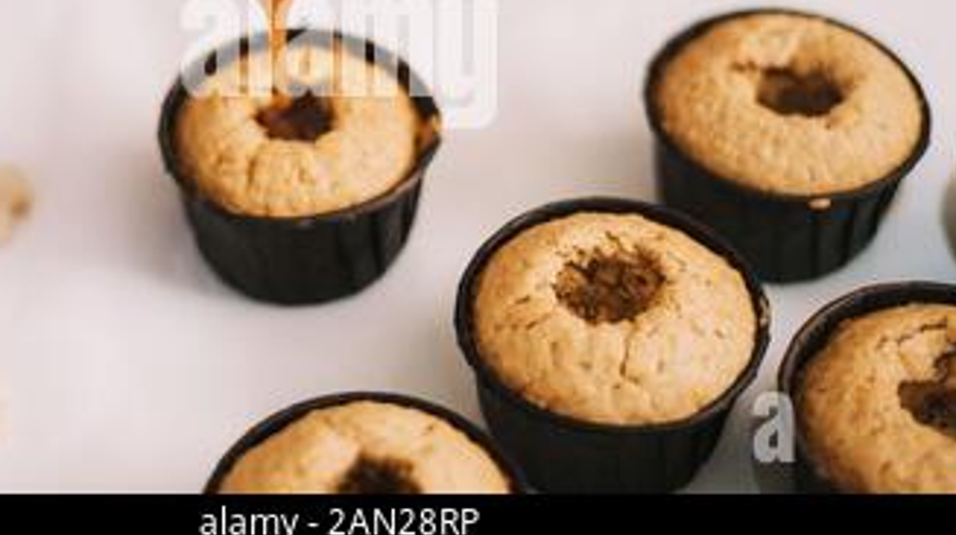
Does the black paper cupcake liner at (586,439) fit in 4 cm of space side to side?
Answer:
no
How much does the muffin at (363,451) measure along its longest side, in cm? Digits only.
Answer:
6.3
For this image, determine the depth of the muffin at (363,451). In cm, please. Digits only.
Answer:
57.3
